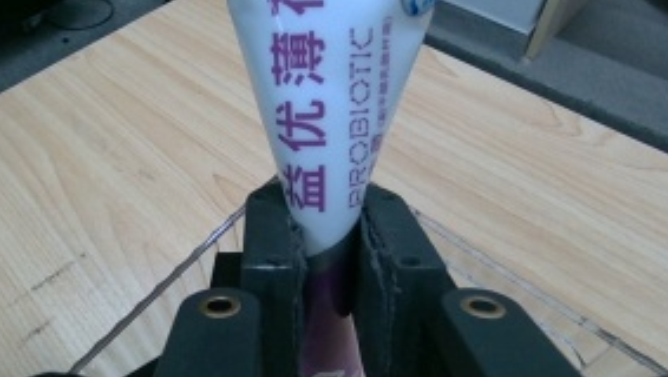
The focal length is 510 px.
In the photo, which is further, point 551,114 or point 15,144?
point 551,114

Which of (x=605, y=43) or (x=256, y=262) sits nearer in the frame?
(x=256, y=262)

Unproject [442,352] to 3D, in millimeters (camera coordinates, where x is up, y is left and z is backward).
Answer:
(-22, -14, -70)

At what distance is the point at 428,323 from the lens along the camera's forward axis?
7.6cm

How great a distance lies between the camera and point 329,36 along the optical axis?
0.233 feet

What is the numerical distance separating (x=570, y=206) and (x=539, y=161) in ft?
0.106

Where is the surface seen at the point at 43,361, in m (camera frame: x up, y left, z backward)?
(-0.075, 0.126, -0.208)

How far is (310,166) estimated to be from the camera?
0.270 ft

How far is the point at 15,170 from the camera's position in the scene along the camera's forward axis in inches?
10.84

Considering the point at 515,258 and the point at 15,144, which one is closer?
the point at 515,258

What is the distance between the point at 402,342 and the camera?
0.256 feet

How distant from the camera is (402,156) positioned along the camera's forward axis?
0.987 ft

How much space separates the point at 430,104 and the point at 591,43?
128.7cm

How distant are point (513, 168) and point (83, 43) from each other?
4.552ft

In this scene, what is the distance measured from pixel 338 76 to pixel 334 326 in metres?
0.046

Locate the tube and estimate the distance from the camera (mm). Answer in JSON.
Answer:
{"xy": [331, 53], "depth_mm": 72}

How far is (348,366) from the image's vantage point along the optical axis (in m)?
0.096

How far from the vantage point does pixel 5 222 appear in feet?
0.828
